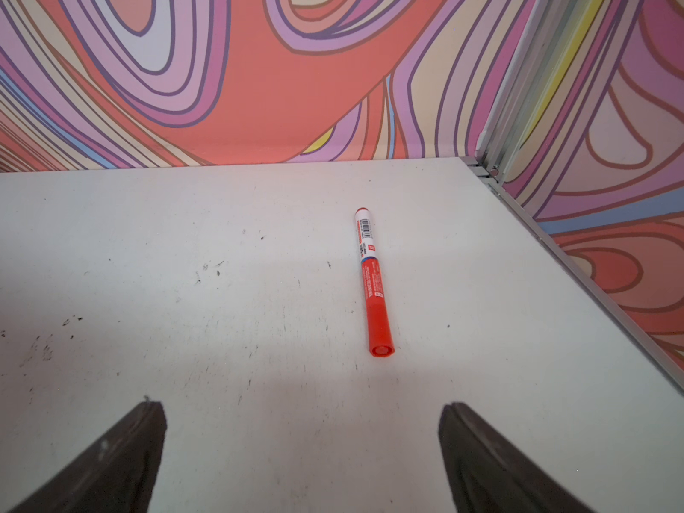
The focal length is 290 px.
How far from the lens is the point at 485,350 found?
0.212 m

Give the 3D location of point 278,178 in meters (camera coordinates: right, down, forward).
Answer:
(-0.082, -0.091, 0.351)

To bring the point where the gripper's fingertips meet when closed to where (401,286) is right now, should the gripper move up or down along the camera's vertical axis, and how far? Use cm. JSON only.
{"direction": "up", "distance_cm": 2.8}

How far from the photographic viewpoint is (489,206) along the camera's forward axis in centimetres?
34.1

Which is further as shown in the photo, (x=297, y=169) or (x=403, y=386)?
(x=297, y=169)

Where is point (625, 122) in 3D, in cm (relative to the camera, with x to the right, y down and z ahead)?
(24.7, -11.1, 28.8)

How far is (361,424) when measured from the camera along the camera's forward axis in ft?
0.553

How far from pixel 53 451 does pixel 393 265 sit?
0.828 feet

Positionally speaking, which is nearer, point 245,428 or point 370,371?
point 245,428

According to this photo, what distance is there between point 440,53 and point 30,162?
0.562 meters

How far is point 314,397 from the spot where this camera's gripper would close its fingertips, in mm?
87

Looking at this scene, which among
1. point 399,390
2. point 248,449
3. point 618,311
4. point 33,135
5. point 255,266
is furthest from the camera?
point 33,135

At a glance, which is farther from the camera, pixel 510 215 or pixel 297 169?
pixel 297 169

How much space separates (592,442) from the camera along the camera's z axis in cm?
17.9

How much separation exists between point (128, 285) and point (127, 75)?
26.2cm

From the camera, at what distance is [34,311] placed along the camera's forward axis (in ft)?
0.637

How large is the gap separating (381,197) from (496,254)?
12.6cm

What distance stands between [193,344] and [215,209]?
0.156m

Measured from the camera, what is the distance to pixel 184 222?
0.281 meters

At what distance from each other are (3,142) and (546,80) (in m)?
0.689

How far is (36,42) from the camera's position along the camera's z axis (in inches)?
11.21

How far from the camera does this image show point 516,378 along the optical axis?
200mm

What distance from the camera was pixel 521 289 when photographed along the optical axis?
0.257 m

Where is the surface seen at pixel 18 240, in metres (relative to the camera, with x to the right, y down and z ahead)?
(-0.318, -0.015, 0.244)

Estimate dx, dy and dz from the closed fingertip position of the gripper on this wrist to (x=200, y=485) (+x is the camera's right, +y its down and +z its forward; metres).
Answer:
(-0.061, 0.059, 0.044)

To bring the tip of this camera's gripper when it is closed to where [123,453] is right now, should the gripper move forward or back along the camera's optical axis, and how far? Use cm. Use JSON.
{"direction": "back", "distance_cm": 2.7}

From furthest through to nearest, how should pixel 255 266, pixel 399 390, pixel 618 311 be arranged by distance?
pixel 618 311 → pixel 255 266 → pixel 399 390
